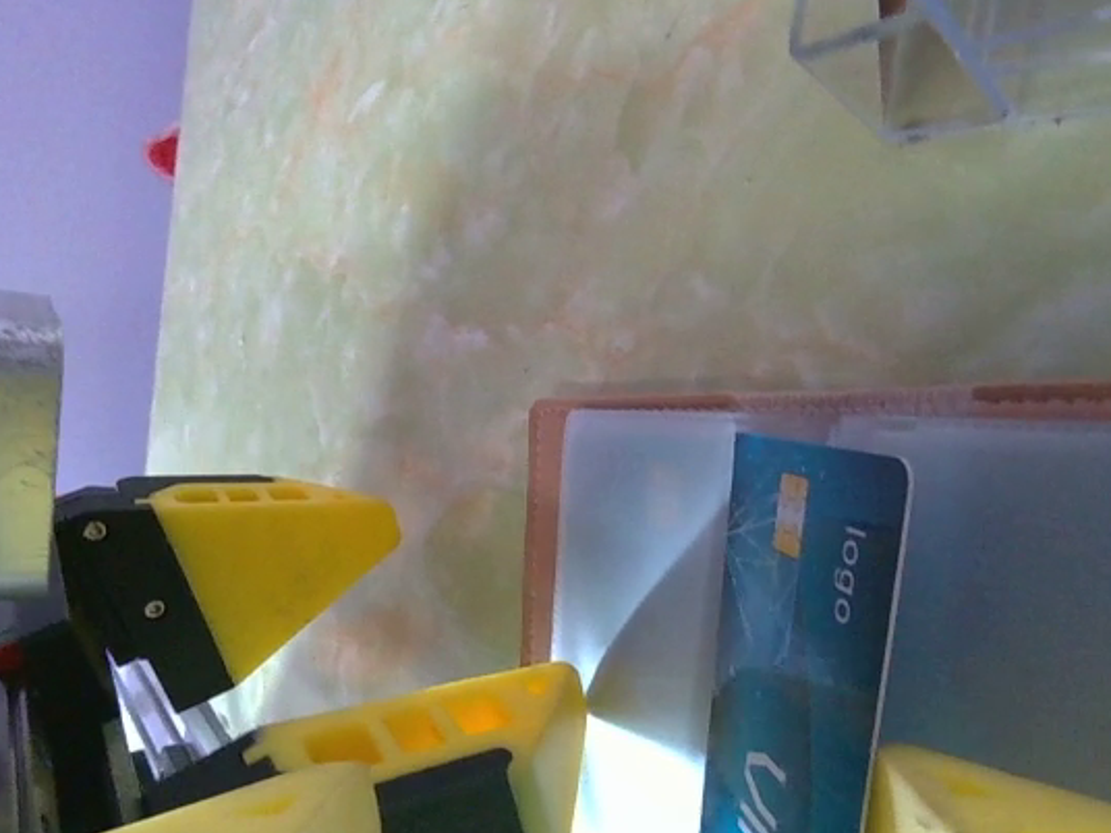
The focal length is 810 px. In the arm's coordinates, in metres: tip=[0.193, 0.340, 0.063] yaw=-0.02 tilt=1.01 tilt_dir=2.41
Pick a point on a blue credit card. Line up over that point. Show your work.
Blue credit card: at (817, 514)
Where the gripper would land: (777, 757)
Offset right in the image ≈ 0.010 m
Offset up in the image ≈ 0.032 m
Image right, in the arm's axes = (cos(yaw), sin(yaw)) = (cos(-0.02), sin(-0.02)) = (1.000, -0.020)
Image up, in the arm's axes = (-sin(yaw), cos(yaw)) = (0.020, 1.000)
Move = offset right * image right + offset up * image up = 0.010 * (1.000, -0.020) + 0.032 * (0.020, 1.000) = (0.011, 0.032) m
Target = tip + move = (0.193, 0.340) + (0.011, 0.032) = (0.204, 0.372) m
Length of the move = sqrt(0.011^2 + 0.032^2) = 0.034 m
Already lined up (within 0.02 m)? 0.034 >= 0.02, so no
